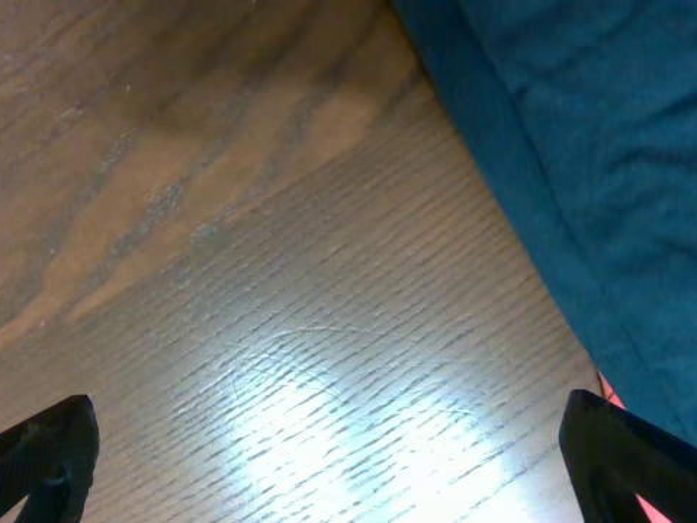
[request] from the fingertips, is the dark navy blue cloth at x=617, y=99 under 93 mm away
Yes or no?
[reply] no
